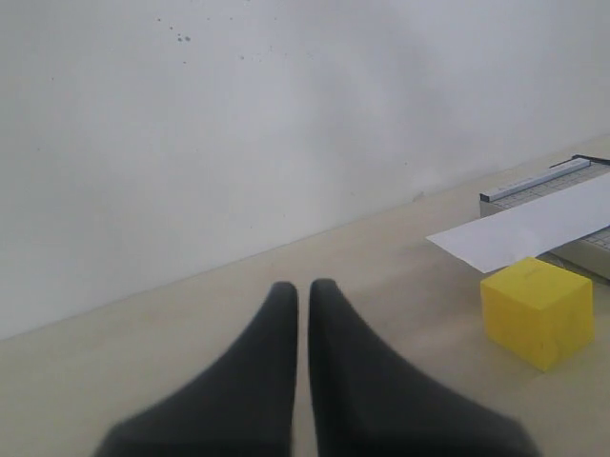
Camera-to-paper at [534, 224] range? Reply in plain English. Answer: 51.4 centimeters, roughly.
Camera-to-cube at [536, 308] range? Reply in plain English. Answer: 36.1 centimeters, roughly.
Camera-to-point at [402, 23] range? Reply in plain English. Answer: 66.3 centimeters, roughly.
